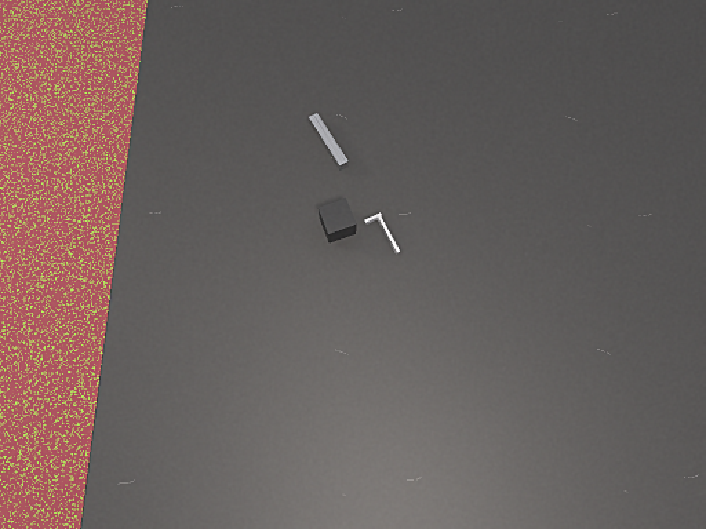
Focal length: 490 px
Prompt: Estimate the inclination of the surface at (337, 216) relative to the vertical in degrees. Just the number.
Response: 90

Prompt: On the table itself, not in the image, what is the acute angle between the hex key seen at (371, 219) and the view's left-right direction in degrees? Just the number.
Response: 64

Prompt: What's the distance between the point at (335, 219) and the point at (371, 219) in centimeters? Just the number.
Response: 4

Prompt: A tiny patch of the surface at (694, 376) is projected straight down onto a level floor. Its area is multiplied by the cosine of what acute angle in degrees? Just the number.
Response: 0

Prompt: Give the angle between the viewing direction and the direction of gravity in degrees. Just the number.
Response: 15

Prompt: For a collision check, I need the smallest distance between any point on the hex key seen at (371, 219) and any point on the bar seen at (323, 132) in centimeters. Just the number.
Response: 6

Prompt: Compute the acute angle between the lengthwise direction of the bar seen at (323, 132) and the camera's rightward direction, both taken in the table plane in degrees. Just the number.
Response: 59

